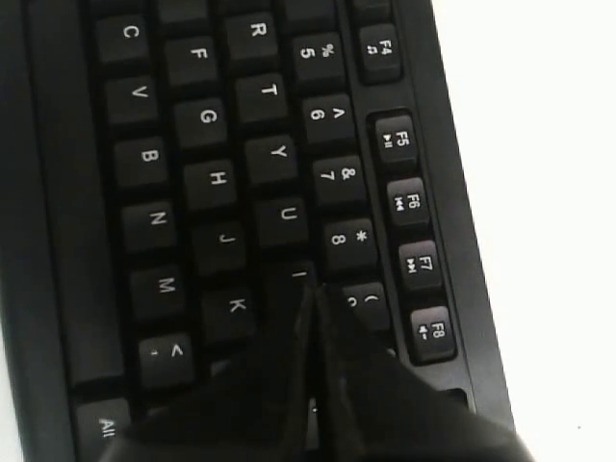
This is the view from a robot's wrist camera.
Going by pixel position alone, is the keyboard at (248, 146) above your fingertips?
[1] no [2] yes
[2]
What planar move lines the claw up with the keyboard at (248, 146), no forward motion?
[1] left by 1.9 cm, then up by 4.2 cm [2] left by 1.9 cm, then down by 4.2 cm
[1]
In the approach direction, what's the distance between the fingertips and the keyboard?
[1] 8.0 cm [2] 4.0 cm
[2]
